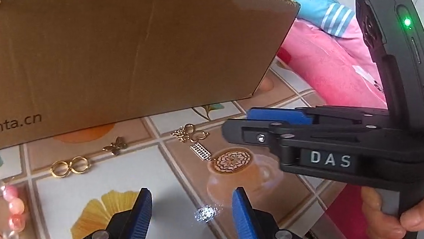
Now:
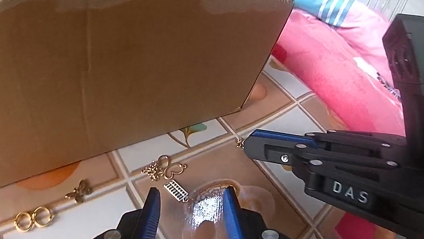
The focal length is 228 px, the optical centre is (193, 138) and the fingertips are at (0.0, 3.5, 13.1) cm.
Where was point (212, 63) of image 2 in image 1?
[235, 49]
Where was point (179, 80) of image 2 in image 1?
[209, 59]
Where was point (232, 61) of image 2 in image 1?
[250, 50]
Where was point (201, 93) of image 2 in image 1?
[223, 74]
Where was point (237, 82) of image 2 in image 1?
[251, 70]
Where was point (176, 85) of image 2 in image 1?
[206, 63]
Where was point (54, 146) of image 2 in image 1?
[98, 104]
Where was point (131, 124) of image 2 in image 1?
[166, 93]
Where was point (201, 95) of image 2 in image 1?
[223, 76]
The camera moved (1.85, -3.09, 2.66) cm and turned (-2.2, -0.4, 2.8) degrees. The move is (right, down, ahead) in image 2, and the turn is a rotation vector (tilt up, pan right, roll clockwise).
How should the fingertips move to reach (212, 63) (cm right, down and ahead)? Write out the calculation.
Same point in image 1: (235, 49)
Lens distortion: too large to triangulate
Estimated depth ≈ 13.9 cm
Right of the camera = (x - centre x) · depth / focal length = (212 - 193) · 13.9 / 228 = 1.2 cm
Down from the camera = (y - centre y) · depth / focal length = (63 - 138) · 13.9 / 228 = -4.6 cm
From the fingertips = (right, down, depth) - fingertips = (1.2, -4.6, 13.9) - (0.0, 3.5, 13.1) = (1.2, -8.1, 0.8) cm
Would closing now pinch that exact spot? no
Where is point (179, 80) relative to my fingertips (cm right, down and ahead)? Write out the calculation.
Same point in image 1: (209, 59)
Lens distortion: too large to triangulate
Estimated depth ≈ 13.4 cm
Right of the camera = (x - centre x) · depth / focal length = (179 - 193) · 13.4 / 228 = -0.8 cm
Down from the camera = (y - centre y) · depth / focal length = (80 - 138) · 13.4 / 228 = -3.4 cm
From the fingertips = (right, down, depth) - fingertips = (-0.8, -3.4, 13.4) - (0.0, 3.5, 13.1) = (-0.8, -6.9, 0.3) cm
Would closing now pinch that exact spot? no
